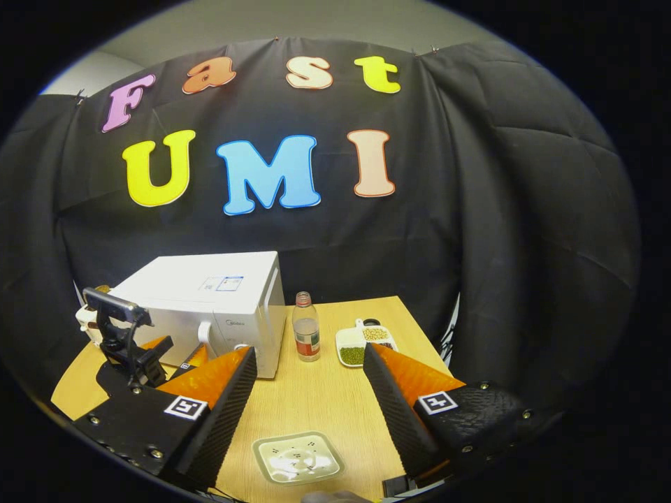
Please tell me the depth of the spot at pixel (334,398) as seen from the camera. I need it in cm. 37.3
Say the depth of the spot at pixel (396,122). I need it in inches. 28.6
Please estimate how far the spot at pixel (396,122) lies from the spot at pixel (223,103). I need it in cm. 66.9
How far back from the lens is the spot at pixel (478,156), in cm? 65.2
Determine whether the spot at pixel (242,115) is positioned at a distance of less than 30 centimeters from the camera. No
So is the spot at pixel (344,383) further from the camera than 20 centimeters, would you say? Yes
